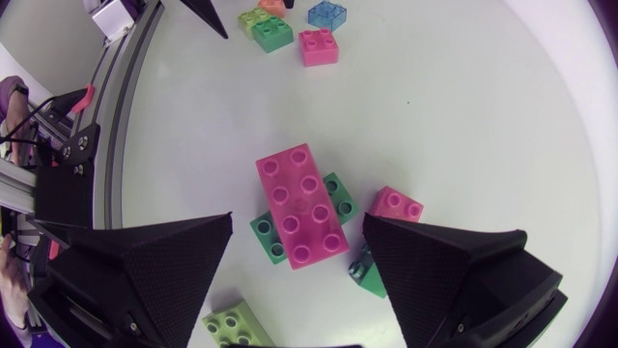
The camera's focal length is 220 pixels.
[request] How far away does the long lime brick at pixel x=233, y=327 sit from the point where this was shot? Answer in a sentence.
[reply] Relative to the camera, the long lime brick at pixel x=233, y=327 sits at a depth of 10.6 cm.
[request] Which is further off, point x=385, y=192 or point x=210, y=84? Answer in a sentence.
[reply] Measured from the camera, the farther of point x=385, y=192 and point x=210, y=84 is point x=210, y=84.
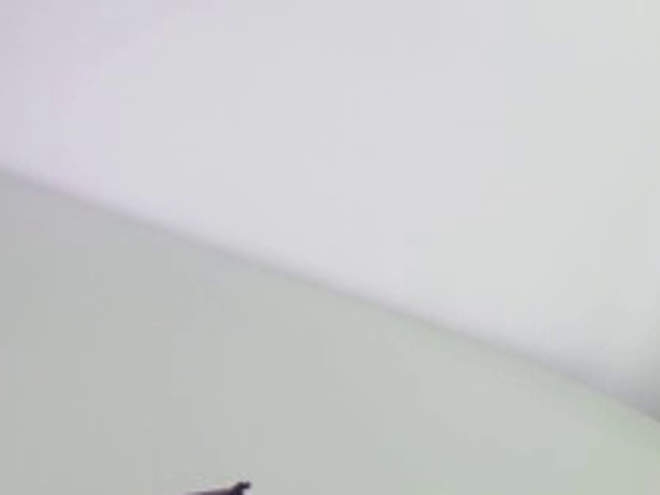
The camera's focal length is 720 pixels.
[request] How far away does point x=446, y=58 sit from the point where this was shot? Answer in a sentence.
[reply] Relative to the camera, point x=446, y=58 sits at a depth of 73.7 cm.
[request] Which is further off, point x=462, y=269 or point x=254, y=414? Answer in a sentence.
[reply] Measured from the camera, the farther of point x=462, y=269 and point x=254, y=414 is point x=462, y=269.
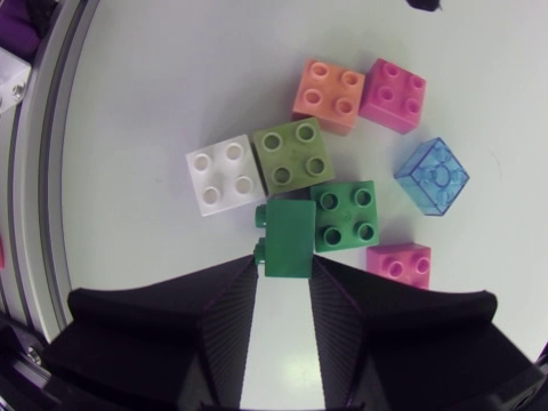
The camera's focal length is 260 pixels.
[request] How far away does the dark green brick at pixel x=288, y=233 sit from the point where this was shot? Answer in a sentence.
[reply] Relative to the camera, the dark green brick at pixel x=288, y=233 sits at a depth of 10.1 cm.
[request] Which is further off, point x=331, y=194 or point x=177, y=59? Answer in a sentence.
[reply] Measured from the camera, the farther of point x=331, y=194 and point x=177, y=59 is point x=177, y=59.
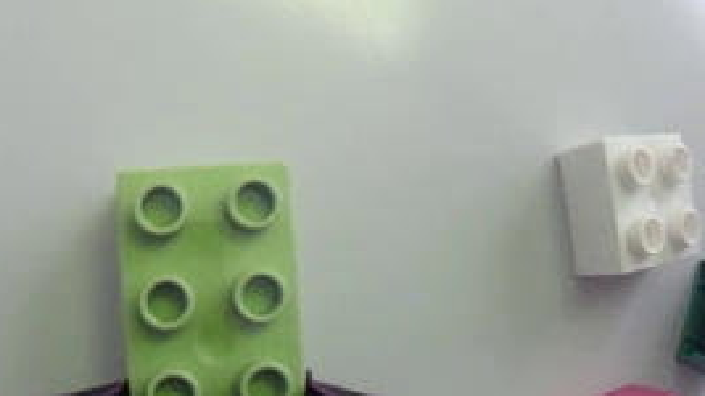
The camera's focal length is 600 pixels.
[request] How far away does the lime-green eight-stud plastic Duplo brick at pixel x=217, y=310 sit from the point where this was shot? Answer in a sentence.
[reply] Relative to the camera, the lime-green eight-stud plastic Duplo brick at pixel x=217, y=310 sits at a depth of 10.0 cm.
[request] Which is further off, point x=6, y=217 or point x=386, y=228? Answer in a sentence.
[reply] Measured from the camera, the farther of point x=6, y=217 and point x=386, y=228 is point x=386, y=228.
